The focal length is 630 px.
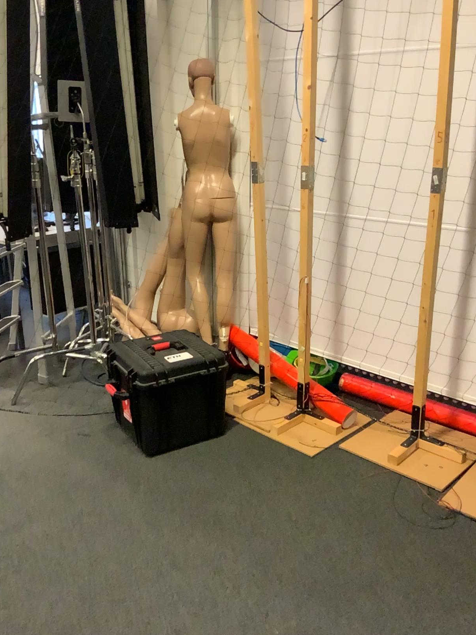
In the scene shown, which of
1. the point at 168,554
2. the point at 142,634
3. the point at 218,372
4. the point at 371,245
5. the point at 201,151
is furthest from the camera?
the point at 201,151

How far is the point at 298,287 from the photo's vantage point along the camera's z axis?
9.22ft

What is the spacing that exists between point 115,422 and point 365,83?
2.03m

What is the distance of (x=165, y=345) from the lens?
2950 millimetres

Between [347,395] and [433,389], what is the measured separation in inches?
16.9

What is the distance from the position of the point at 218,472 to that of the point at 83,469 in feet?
1.96

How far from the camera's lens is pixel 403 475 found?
8.77ft

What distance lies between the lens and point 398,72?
2.81m

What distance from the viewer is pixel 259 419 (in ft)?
10.4

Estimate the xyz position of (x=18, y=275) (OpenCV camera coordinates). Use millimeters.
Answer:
(-1333, -257, 3762)

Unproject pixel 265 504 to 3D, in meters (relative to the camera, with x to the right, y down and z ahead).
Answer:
(0.11, 0.74, 2.50)

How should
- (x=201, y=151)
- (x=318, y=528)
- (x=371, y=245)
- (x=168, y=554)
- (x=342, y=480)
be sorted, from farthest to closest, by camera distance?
(x=201, y=151)
(x=371, y=245)
(x=342, y=480)
(x=318, y=528)
(x=168, y=554)

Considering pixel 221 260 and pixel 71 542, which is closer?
pixel 71 542

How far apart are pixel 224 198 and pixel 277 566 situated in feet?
6.39

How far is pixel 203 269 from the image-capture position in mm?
3555

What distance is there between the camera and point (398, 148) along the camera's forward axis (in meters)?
2.90

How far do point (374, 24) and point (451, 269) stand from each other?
116 centimetres

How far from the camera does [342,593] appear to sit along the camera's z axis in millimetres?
2045

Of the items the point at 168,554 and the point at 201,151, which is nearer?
the point at 168,554

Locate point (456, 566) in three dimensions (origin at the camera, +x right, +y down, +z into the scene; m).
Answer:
(0.75, 0.85, 2.18)

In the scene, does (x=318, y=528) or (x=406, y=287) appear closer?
(x=318, y=528)

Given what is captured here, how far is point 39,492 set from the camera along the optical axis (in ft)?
8.43

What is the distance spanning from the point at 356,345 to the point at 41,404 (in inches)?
67.3
